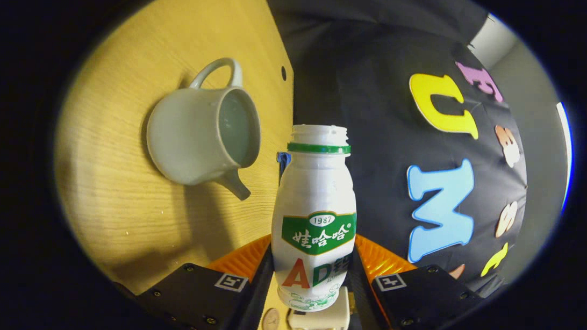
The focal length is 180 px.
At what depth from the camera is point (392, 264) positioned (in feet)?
0.25

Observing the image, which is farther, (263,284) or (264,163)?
(264,163)

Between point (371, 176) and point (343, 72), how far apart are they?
1.451 feet

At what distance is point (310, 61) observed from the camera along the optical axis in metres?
0.55

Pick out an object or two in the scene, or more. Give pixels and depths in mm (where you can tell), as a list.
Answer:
- table (111, 190)
- uncapped bottle (315, 217): 85 mm
- open teapot (205, 134): 86 mm

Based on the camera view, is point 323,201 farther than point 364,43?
No

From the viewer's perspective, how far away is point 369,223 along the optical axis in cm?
43.1

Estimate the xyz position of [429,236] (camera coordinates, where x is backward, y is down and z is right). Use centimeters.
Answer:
(-36.1, 25.7, 41.2)

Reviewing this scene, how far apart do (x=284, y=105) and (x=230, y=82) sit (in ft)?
1.33

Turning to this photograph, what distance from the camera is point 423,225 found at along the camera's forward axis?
1.232 ft

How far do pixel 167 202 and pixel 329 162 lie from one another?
0.14m

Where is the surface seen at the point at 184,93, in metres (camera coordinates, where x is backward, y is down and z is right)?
(-0.094, -0.056, -0.079)

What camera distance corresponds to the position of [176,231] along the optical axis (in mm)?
118

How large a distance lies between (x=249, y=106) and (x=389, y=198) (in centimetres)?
46.0

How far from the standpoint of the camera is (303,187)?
3.60 inches

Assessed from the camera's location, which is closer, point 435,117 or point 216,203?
point 216,203

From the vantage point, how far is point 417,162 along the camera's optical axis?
41.6 cm

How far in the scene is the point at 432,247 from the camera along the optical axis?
0.35m
